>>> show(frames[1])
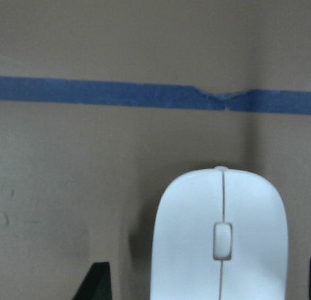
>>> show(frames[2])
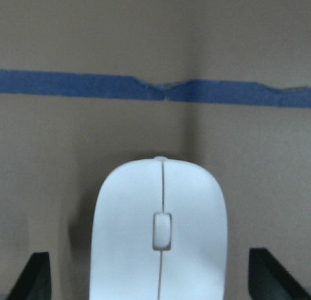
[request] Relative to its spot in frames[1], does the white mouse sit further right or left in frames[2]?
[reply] Left.
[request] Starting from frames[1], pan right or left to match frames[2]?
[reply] Right.
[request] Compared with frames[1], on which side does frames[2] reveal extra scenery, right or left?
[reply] Right.
